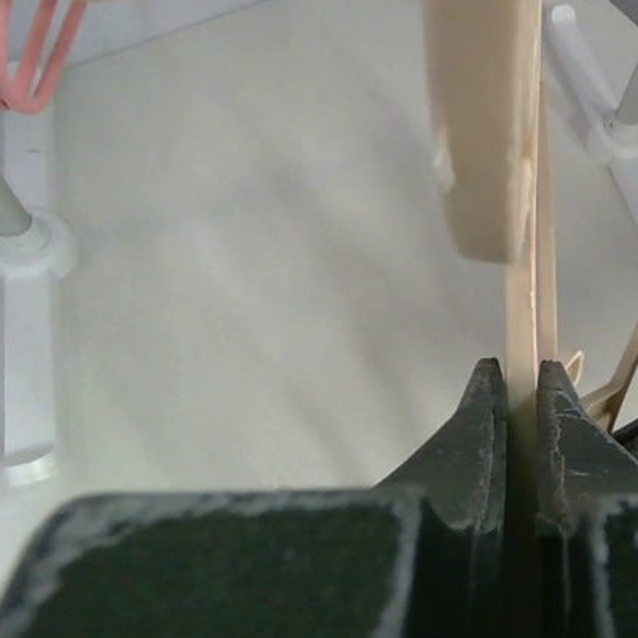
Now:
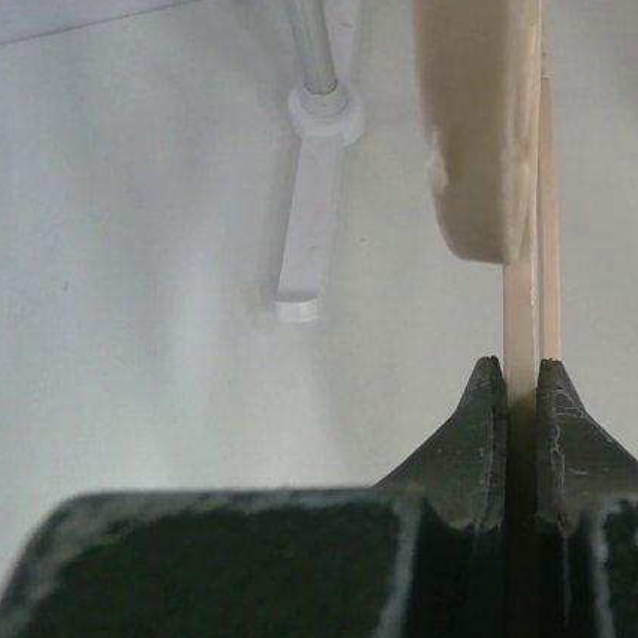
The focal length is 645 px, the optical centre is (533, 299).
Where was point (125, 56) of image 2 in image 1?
out of view
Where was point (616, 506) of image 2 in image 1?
on the gripper
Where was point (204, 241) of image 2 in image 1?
out of view
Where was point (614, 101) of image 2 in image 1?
[339, 181]
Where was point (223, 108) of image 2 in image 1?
out of view
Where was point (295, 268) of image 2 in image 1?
[21, 424]
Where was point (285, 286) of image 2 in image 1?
[12, 446]
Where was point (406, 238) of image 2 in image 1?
[146, 362]
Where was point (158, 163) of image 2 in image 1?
out of view
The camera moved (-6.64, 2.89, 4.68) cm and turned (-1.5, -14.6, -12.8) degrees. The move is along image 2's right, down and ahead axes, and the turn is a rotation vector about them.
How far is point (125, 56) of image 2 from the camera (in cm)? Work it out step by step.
In image 1: out of view, so can't triangulate
Estimated depth ≈ 54.7 cm
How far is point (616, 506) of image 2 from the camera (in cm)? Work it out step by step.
In image 1: it moves with the camera, so can't triangulate
Estimated depth ≈ 3.4 cm
